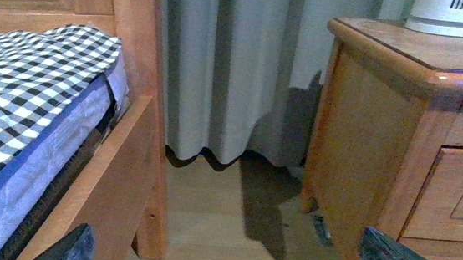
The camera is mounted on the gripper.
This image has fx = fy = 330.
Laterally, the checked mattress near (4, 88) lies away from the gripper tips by 170 mm to the left.
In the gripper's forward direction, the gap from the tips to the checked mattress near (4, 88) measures 199 mm.
